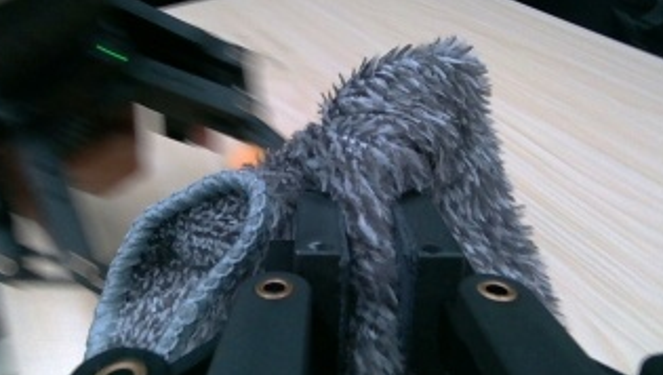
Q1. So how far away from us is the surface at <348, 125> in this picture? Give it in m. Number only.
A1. 0.093

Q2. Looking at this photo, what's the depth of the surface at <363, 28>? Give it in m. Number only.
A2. 0.511

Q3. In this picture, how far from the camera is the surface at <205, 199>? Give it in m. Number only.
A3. 0.103

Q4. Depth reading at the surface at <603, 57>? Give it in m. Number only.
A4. 0.479

